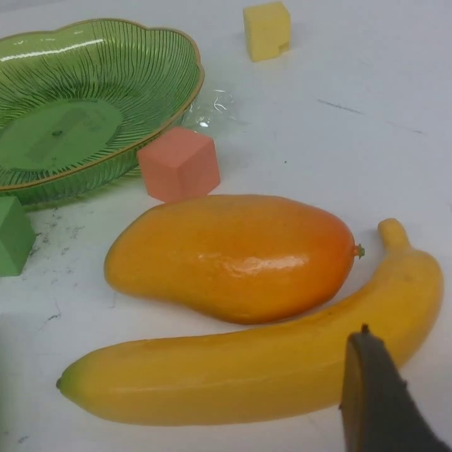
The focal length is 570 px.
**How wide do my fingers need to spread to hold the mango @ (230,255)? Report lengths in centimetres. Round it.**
6 centimetres

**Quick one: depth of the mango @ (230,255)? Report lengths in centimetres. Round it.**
26 centimetres

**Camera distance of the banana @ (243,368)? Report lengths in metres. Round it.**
0.23 metres

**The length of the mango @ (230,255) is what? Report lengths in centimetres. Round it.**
11 centimetres

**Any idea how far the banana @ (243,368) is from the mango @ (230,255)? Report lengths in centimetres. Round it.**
5 centimetres

